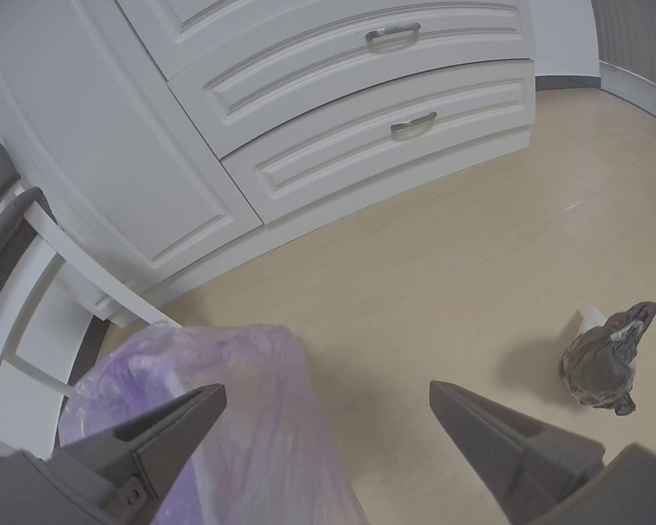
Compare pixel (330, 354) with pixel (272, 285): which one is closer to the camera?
Should be pixel (330, 354).
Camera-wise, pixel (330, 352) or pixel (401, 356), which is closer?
The closer one is pixel (401, 356).
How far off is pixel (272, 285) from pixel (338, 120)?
~37.8 centimetres
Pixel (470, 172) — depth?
It's roughly 50.2 centimetres from the lens.
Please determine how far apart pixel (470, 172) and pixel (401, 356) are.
About 49.9 centimetres.
